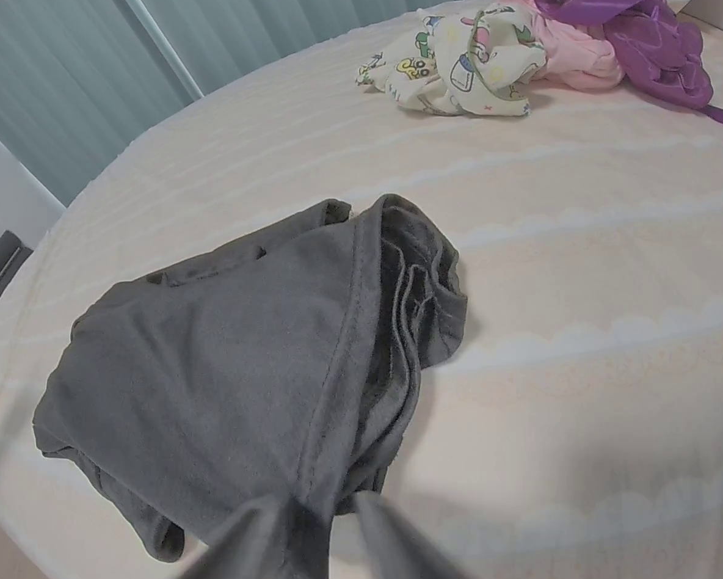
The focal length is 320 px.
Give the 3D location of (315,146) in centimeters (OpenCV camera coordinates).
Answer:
(-4.8, -16.1, 34.2)

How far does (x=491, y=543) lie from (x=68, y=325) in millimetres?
469

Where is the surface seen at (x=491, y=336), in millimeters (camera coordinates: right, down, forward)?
(62, 21, 146)

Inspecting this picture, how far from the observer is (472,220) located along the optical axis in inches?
7.83

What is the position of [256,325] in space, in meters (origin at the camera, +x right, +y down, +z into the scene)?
(-0.058, 0.020, 0.169)

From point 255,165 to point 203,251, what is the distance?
0.483ft

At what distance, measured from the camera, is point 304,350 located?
0.151 metres

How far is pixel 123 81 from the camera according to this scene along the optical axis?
1.262m

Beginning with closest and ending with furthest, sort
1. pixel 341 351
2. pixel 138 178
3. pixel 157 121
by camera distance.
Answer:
1. pixel 341 351
2. pixel 138 178
3. pixel 157 121

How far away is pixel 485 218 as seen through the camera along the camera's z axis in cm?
19.7

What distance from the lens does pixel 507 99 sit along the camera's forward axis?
255mm

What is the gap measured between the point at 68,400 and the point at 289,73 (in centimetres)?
85.7

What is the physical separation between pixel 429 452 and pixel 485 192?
17.0 cm

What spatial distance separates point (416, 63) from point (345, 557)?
387 millimetres

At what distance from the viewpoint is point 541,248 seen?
0.171m

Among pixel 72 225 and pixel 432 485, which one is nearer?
pixel 432 485

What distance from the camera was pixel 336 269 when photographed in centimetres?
18.2

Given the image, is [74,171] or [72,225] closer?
[72,225]

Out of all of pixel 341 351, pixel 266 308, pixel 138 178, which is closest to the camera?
pixel 341 351

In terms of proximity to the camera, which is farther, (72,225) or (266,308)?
(72,225)

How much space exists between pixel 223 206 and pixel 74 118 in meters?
2.113

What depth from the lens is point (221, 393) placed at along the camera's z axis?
0.480ft

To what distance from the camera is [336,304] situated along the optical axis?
0.539ft
